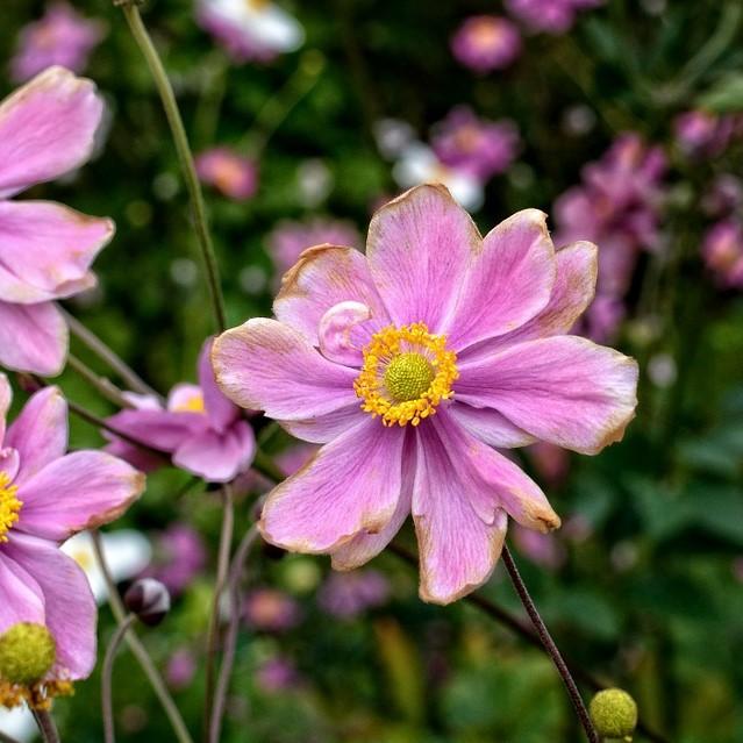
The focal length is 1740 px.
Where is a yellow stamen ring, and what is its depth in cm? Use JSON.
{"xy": [406, 374], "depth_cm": 27.0}
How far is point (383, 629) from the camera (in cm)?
68.5
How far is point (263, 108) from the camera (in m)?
0.90
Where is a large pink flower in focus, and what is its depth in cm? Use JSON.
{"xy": [428, 384], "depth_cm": 27.3}
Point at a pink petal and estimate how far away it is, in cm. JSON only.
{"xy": [557, 390], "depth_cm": 26.2}
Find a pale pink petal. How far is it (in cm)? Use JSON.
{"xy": [450, 526], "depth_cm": 26.5}
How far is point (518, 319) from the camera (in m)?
0.27
